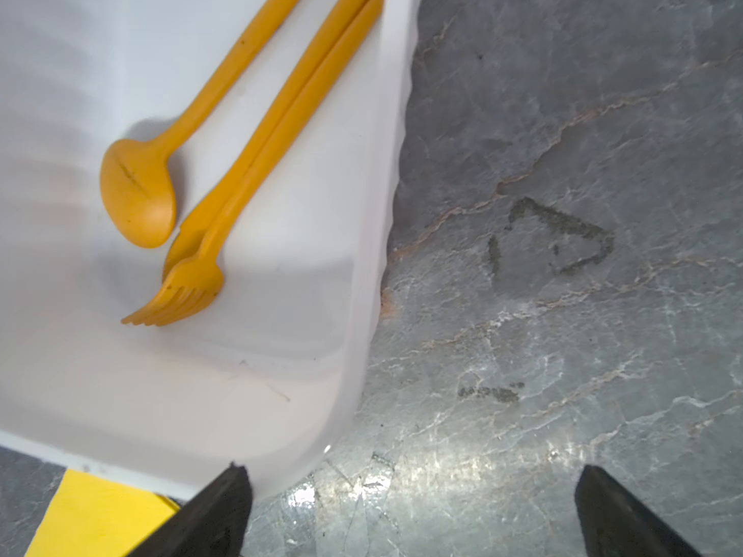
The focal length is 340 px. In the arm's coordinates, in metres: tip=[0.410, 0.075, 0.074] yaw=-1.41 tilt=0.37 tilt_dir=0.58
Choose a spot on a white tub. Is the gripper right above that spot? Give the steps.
White tub: at (49, 76)
Spot straight below the gripper: (430, 391)
Error right in the image ≈ -0.163 m
Error up in the image ≈ 0.128 m
Image right, in the arm's axes = (cos(yaw), sin(yaw)) = (cos(-1.41), sin(-1.41)) = (0.160, -0.987)
Image up, in the arm's axes = (-sin(yaw), cos(yaw)) = (0.987, 0.160)
Move = error right × image right + error up × image up = -0.163 × (0.160, -0.987) + 0.128 × (0.987, 0.160) = (0.100, 0.181) m
New position = tip + move = (0.410, 0.075) + (0.100, 0.181) = (0.510, 0.256) m
Distance to move = √(0.100² + 0.181²) = 0.207 m
Lined up (within 0.02 m)? 0.207 ≥ 0.02, so no
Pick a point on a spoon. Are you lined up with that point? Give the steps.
Spoon: at (134, 179)
Spot straight below the gripper: (430, 391)
Error right in the image ≈ -0.123 m
Error up in the image ≈ 0.087 m
Image right, in the arm's axes = (cos(yaw), sin(yaw)) = (cos(-1.41), sin(-1.41)) = (0.160, -0.987)
Image up, in the arm's axes = (-sin(yaw), cos(yaw)) = (0.987, 0.160)
Move = error right × image right + error up × image up = -0.123 × (0.160, -0.987) + 0.087 × (0.987, 0.160) = (0.066, 0.135) m
New position = tip + move = (0.410, 0.075) + (0.066, 0.135) = (0.476, 0.210) m
Distance to move = √(0.066² + 0.135²) = 0.150 m
Lined up (within 0.02 m)? 0.150 ≥ 0.02, so no
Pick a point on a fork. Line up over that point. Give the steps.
Fork: at (195, 279)
Spot straight below the gripper: (430, 391)
Error right in the image ≈ -0.104 m
Error up in the image ≈ 0.047 m
Image right, in the arm's axes = (cos(yaw), sin(yaw)) = (cos(-1.41), sin(-1.41)) = (0.160, -0.987)
Image up, in the arm's axes = (-sin(yaw), cos(yaw)) = (0.987, 0.160)
Move = error right × image right + error up × image up = -0.104 × (0.160, -0.987) + 0.047 × (0.987, 0.160) = (0.030, 0.110) m
New position = tip + move = (0.410, 0.075) + (0.030, 0.110) = (0.440, 0.185) m
Distance to move = √(0.030² + 0.110²) = 0.114 m
Lined up before the move (within 0.02 m)? 0.114 ≥ 0.02, so no
